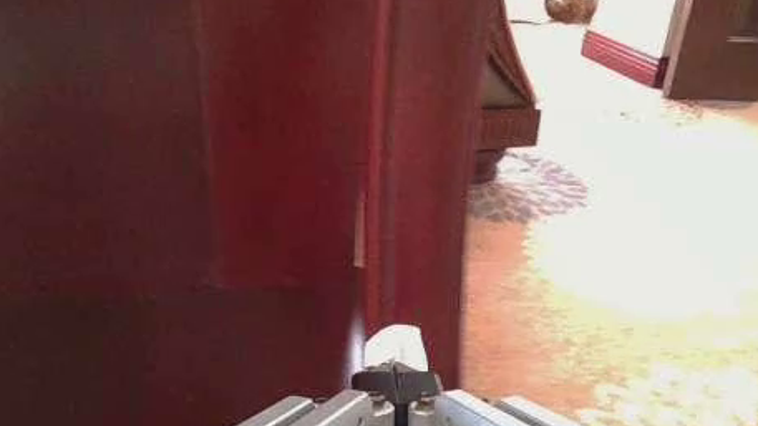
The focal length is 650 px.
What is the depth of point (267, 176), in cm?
79.4
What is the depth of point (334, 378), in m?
0.72
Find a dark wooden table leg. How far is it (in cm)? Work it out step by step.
Location: (418, 80)
Opposite edges: (371, 94), (478, 107)
Span in the image = sqrt((478 - 371)^2 + (107 - 94)^2) = 108 px
Physical span ≈ 7.0 cm
Depth = focal length * physical span / span in the image = 650 * 7.0 / 108 = 42.1 cm
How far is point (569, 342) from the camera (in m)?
0.87
